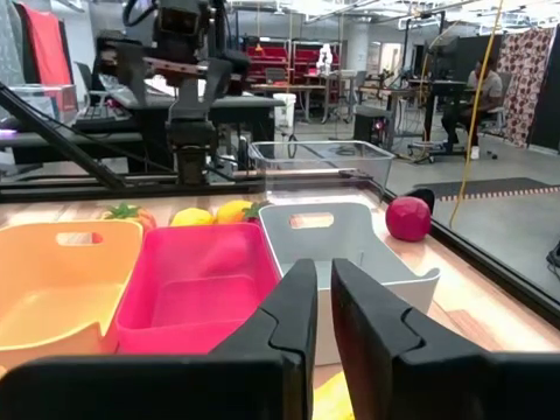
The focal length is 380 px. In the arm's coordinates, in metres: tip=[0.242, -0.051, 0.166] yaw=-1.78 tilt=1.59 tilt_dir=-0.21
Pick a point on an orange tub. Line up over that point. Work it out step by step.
Orange tub: at (16, 305)
Going straight down, the gripper lands: below the image
Offset right in the image ≈ -0.277 m
Offset up in the image ≈ 0.228 m
Image right, in the arm's axes = (cos(yaw), sin(yaw)) = (cos(-1.78), sin(-1.78)) = (-0.208, -0.978)
Image up, in the arm's axes = (-sin(yaw), cos(yaw)) = (0.978, -0.208)
Move = offset right × image right + offset up × image up = -0.277 × (-0.208, -0.978) + 0.228 × (0.978, -0.208) = (0.281, 0.223) m
Goal = tip + move = (0.242, -0.051) + (0.281, 0.223) = (0.523, 0.172) m
Length of the move = √(0.281² + 0.223²) = 0.359 m
Lined up to begin with (within 0.02 m)? 0.359 ≥ 0.02, so no
